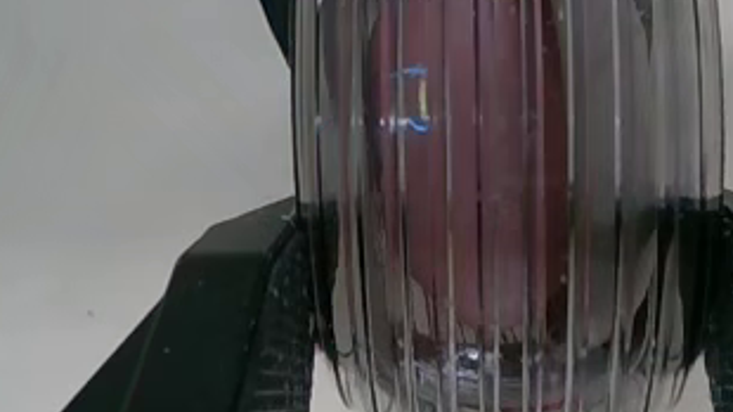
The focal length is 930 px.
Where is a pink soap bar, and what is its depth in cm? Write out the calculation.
Location: (469, 155)
Edges: (377, 150), (566, 134)
Size in pixels = sqrt((566 - 377)^2 + (150 - 134)^2) = 190 px
True size ≈ 1.7 cm
Depth = focal length * true size / size in pixels = 930 * 1.7 / 190 = 8.3 cm
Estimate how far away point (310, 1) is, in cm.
9.4
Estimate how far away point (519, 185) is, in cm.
8.1
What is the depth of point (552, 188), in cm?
8.1
